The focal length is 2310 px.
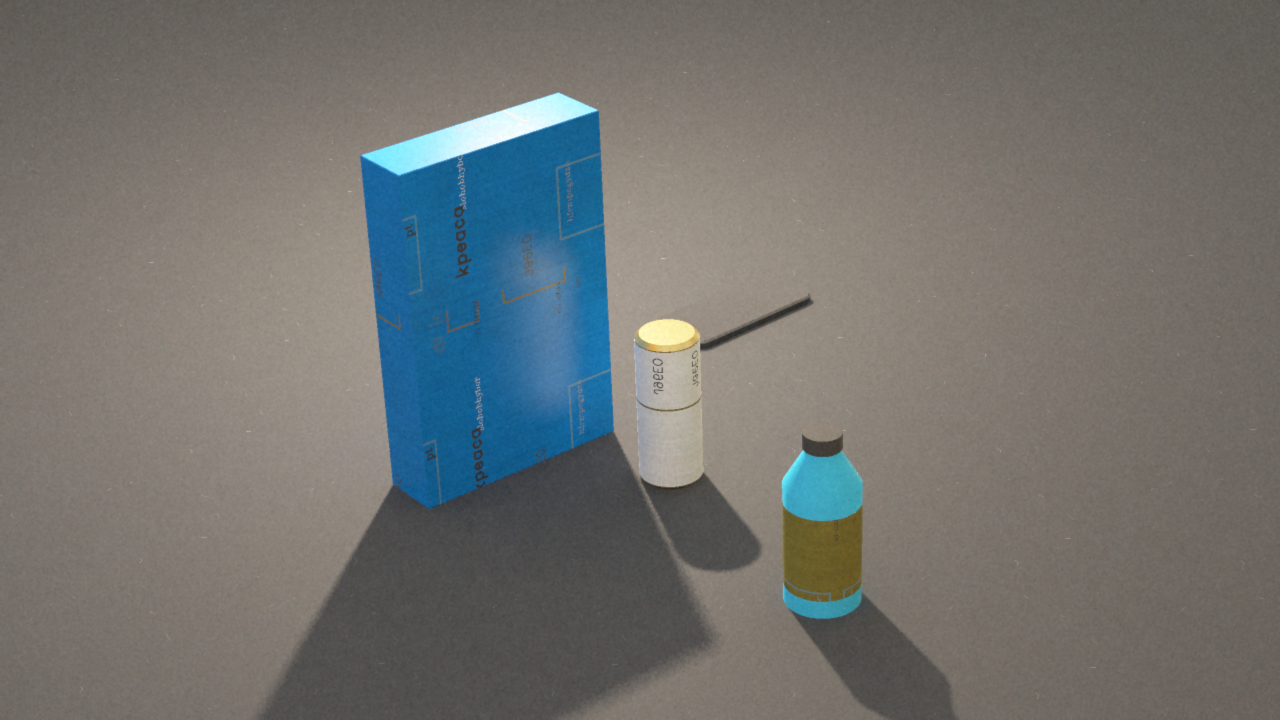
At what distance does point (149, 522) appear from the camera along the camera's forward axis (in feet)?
6.165

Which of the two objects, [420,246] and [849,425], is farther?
[849,425]

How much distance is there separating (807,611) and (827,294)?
545mm

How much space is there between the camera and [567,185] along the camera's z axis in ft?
6.078

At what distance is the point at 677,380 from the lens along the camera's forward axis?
6.051 feet

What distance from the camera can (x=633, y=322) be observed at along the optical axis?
216.6 centimetres

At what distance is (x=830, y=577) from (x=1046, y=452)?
1.013ft

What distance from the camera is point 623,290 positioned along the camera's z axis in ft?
7.308

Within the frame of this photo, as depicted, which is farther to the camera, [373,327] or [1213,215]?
[1213,215]

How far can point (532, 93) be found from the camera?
269.9cm

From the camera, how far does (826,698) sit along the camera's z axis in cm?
163.5

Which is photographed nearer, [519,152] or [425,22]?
[519,152]

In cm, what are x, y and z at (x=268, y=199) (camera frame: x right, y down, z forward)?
(-39.5, -17.1, 245.2)

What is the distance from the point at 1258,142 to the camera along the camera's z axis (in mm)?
2493

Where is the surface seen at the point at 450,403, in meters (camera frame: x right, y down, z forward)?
(-0.152, 0.035, 1.855)

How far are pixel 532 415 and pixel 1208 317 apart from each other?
65.8 cm

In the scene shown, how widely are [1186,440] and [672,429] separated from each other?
439mm

